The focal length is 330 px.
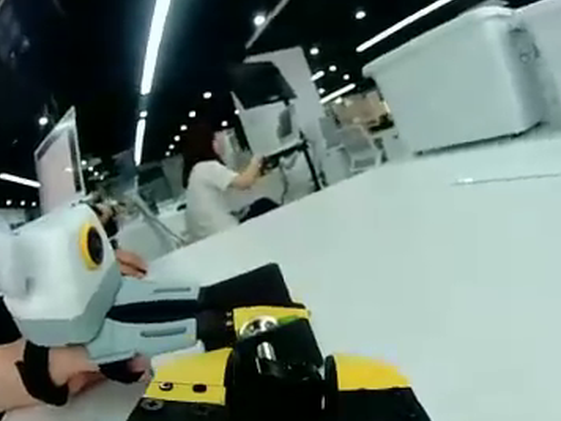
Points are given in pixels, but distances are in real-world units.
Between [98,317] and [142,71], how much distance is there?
4.587 meters

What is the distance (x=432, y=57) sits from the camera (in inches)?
25.60

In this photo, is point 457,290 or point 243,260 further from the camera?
point 243,260

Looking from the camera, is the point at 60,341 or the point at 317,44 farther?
the point at 317,44

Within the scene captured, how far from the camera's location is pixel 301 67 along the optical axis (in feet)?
15.105

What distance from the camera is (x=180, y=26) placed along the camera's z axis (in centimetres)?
354.7

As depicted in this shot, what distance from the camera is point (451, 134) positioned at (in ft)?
2.406

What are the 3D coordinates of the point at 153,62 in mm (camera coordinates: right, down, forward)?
(-1600, -1837, 3661)

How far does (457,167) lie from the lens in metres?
0.526

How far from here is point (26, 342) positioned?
158 mm

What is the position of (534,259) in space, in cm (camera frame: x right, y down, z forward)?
(17.0, 3.5, 17.4)

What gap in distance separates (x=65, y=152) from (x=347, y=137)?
10.099 ft

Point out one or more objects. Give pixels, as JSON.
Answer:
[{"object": "black knob", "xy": [274, 369]}]

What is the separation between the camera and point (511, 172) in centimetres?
37.3

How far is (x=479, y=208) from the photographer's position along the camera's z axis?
0.306 meters

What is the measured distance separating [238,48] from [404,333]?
513.9 centimetres

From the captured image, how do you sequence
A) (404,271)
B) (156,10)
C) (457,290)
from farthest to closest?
1. (156,10)
2. (404,271)
3. (457,290)

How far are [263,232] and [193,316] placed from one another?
0.398 metres
